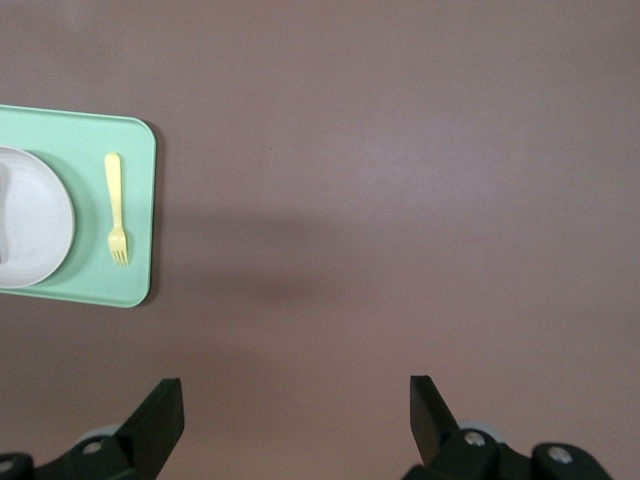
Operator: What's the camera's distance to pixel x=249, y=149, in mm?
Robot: Along the camera's viewing axis, pixel x=249, y=149 is 522 mm out.
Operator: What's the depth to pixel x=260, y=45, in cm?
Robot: Pixel x=260, y=45 has a depth from the camera of 50.4 cm.
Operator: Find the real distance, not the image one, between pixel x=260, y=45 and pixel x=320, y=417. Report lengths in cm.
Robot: The real-world distance between pixel x=260, y=45 and pixel x=320, y=417 is approximately 52.5 cm.
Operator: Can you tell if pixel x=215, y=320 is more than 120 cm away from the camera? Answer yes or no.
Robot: no
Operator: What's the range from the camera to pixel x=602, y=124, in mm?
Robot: The distance from the camera to pixel x=602, y=124 is 490 mm.
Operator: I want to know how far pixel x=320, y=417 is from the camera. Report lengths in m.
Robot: Looking through the camera, pixel x=320, y=417 is about 0.567 m away.
